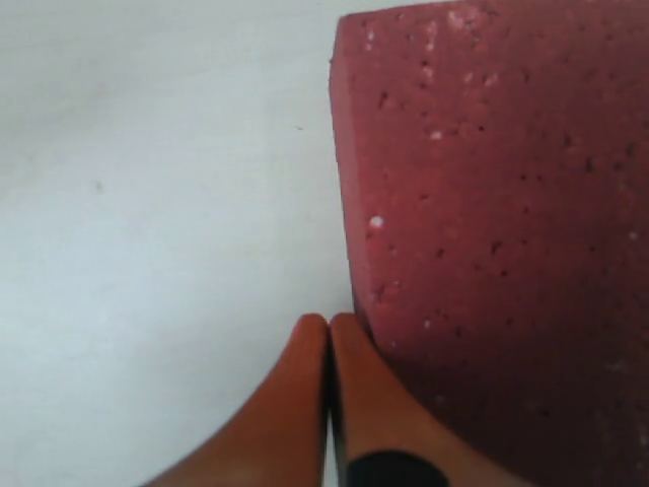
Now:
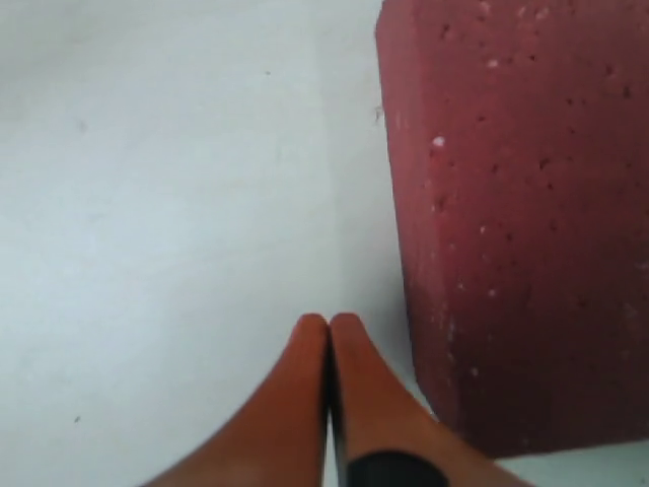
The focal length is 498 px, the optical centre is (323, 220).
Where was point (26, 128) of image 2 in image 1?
[34, 191]
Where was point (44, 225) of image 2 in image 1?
[50, 297]
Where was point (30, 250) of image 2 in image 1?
[35, 324]
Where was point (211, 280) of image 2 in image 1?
[233, 355]
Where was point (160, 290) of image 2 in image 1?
[177, 368]
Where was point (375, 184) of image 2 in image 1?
hidden
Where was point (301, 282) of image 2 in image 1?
hidden
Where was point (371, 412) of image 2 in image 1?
on the gripper
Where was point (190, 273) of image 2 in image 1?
[209, 348]
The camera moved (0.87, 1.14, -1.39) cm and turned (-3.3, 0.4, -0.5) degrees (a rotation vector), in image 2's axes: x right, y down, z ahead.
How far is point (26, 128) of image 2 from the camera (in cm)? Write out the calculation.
Match in image 1: (34, 191)
Lens distortion: small
Corrected for the turn = (34, 191) rotated by (3.3, -0.4, 0.5) degrees = (28, 159)
Shift in y = 159 - 128 = 31 px
Pixels from centre = 159 - 220 = -61 px
Depth = (focal length * move down - pixels from centre * move ahead) / shift = (498 * 1.14 - (-61) * (-1.39)) / 31 = (567.72 - 84.79) / 31 = 482.93 / 31 = 15.6 cm
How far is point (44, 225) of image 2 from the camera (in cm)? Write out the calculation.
Match in image 1: (50, 297)
Lens distortion: small
Corrected for the turn = (50, 297) rotated by (3.3, -0.4, 0.5) degrees = (47, 266)
Shift in y = 266 - 225 = 41 px
Pixels from centre = 266 - 220 = 46 px
Depth = (focal length * move down - pixels from centre * move ahead) / shift = (498 * 1.14 - 46 * (-1.39)) / 41 = (567.72 - (-63.94)) / 41 = 631.66 / 41 = 15.4 cm
